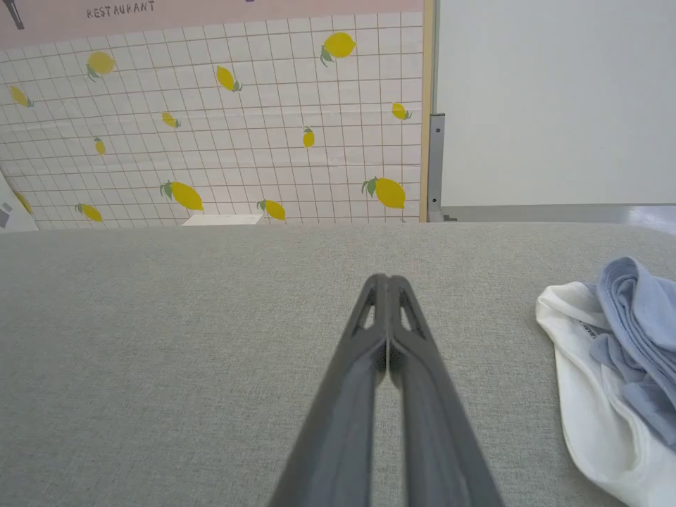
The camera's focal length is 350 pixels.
Operator: Distance, pixel (204, 372) to pixel (429, 464) (centimetres)? Number only.
Robot: 24.1
Operator: How far is pixel (174, 46) from me, looking through this camera (centimetres)? Number only.
Robot: 84.0
Operator: Which is at a greater distance from the camera, pixel (204, 372) or pixel (511, 463)?
Robot: pixel (204, 372)
Operator: What's the distance to pixel (426, 154) from the camera position (centimetres)? Number only.
Robot: 87.9
Operator: What is the distance between the camera and pixel (55, 388) (centimetres)? Number only.
Robot: 26.8
Operator: In this picture, how far from the camera is pixel (429, 464) (centimetres)? Number only.
Robot: 5.6
Operator: Estimate the distance between the camera and pixel (497, 229). In centimetres, please. Number only.
Robot: 42.1
Operator: What is the distance between pixel (55, 388) and pixel (174, 46), measured point to point (centimetres)? Number only.
Robot: 83.6
